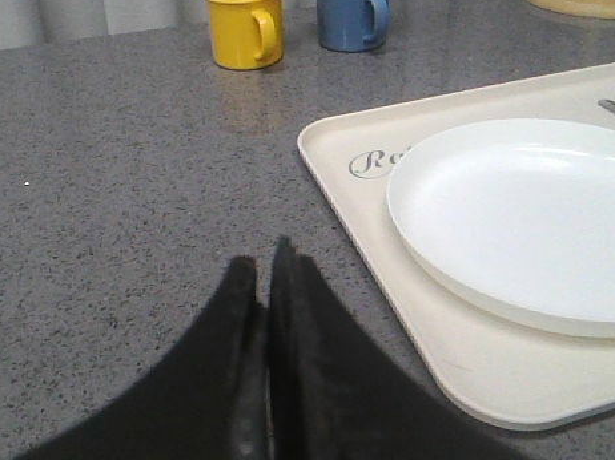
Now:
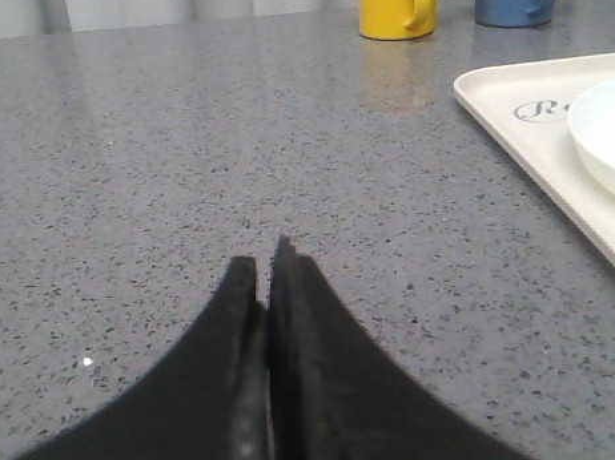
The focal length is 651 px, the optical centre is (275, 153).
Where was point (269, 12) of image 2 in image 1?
[124, 29]
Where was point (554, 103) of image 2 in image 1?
[382, 153]
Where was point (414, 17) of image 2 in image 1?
[263, 51]
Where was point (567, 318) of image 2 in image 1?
hidden
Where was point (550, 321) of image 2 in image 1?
hidden
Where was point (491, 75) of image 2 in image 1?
[330, 124]
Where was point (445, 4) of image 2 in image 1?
[293, 20]
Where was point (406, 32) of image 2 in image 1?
[257, 63]
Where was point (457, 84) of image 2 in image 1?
[300, 139]
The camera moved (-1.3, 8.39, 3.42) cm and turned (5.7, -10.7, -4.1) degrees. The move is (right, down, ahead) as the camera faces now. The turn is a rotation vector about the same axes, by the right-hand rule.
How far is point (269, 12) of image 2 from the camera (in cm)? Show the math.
Same point in image 1: (124, 29)
Lens distortion: small
With the camera's turn undone = (124, 29) rotated by (-5.7, 10.7, 4.1) degrees = (256, 92)
Parallax in y = 92 - 12 = 80 px
Pixels from centre = 92 - 153 = -61 px
Depth = (focal length * move down - pixels from centre * move ahead) / parallax = (651 * 8.39 - (-61) * 3.42) / 80 = (5461.89 - (-208.62)) / 80 = 5670.51 / 80 = 70.9 cm
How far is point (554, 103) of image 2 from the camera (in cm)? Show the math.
Same point in image 1: (382, 153)
Lens distortion: small
With the camera's turn undone = (382, 153) rotated by (-5.7, 10.7, 4.1) degrees = (511, 232)
Parallax in y = 232 - 103 = 129 px
Pixels from centre = 232 - 153 = 79 px
Depth = (focal length * move down - pixels from centre * move ahead) / parallax = (651 * 8.39 - 79 * 3.42) / 129 = (5461.89 - 270.18) / 129 = 5191.71 / 129 = 40.2 cm
